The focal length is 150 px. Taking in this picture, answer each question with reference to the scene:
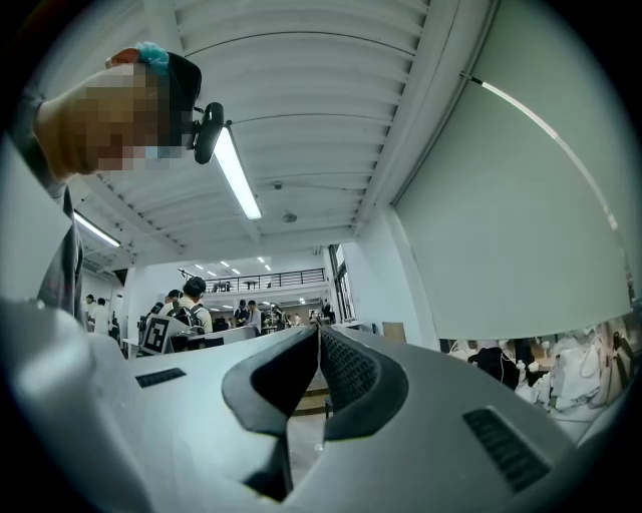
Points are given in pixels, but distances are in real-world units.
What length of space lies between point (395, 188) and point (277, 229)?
6.503 ft

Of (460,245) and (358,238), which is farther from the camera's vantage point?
(358,238)

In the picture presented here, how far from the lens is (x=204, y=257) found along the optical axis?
8.380 ft

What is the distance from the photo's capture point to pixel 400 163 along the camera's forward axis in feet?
4.485

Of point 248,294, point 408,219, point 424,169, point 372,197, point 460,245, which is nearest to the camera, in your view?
point 460,245

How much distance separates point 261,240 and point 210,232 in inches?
37.42

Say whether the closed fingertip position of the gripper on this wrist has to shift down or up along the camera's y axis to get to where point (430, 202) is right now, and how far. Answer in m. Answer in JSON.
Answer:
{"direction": "up", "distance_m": 0.558}

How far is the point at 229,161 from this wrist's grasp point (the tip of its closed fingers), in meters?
1.416

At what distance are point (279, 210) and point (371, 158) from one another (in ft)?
4.730

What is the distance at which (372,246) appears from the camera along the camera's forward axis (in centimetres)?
231.6

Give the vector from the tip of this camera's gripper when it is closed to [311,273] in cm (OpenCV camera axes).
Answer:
(-26.1, 51.1, 436.3)

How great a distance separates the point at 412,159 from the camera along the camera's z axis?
128.3cm

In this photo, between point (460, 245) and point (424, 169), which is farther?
point (424, 169)

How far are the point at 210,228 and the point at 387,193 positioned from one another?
2812 mm

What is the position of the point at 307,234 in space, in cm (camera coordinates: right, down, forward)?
(-24.2, -35.7, 279.1)

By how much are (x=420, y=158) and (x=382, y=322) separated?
2.243m

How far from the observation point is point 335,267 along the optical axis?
4.283 m

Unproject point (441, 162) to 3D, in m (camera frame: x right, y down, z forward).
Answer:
(1.075, -0.811, 1.007)

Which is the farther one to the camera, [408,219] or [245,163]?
[408,219]

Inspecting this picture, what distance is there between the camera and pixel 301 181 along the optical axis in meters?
1.747

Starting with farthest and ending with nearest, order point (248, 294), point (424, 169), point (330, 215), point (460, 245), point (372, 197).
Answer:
point (248, 294)
point (330, 215)
point (372, 197)
point (424, 169)
point (460, 245)

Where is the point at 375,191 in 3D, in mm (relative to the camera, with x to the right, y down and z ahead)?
(715, -808, 1820)

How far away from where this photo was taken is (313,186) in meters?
1.858

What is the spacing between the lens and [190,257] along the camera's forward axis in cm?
253.0

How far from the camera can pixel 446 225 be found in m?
1.115

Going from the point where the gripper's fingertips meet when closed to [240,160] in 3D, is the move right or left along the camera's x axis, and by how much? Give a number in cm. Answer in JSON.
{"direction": "left", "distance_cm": 65.8}

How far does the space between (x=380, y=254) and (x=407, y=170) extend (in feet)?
3.784
